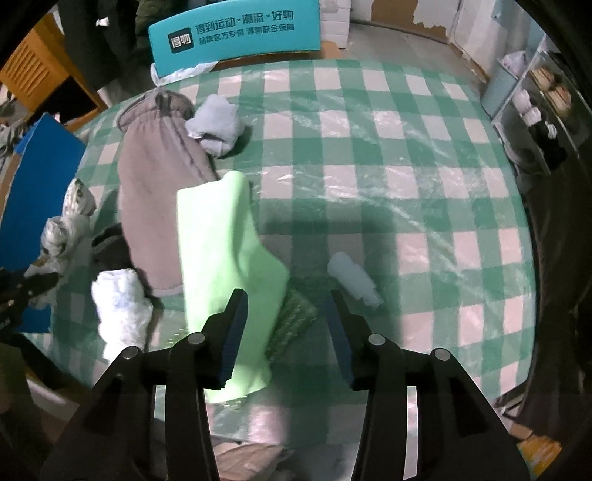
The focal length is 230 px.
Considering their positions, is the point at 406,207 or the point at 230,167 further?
the point at 230,167

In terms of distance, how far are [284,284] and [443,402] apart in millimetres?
133

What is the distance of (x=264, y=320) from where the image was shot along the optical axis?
14.9cm

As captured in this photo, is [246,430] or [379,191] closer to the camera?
[246,430]

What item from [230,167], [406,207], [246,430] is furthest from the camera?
[230,167]

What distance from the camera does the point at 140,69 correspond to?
0.503 m

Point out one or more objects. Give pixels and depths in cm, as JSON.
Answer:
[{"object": "green cloth", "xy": [218, 259], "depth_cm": 15.2}]

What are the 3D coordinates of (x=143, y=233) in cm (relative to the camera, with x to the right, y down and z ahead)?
(-12.2, -0.5, 16.7)

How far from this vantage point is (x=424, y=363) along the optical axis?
0.205 ft

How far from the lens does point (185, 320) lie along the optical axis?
0.558 feet

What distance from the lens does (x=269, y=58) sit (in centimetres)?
35.4

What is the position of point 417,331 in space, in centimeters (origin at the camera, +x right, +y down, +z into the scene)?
(10.5, 7.4, 15.0)

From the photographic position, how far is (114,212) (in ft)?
0.682

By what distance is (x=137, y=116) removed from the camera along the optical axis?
174 mm

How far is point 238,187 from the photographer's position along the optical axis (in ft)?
0.562

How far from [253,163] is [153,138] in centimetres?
10.4

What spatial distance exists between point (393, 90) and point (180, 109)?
0.790ft

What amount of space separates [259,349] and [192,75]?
480mm
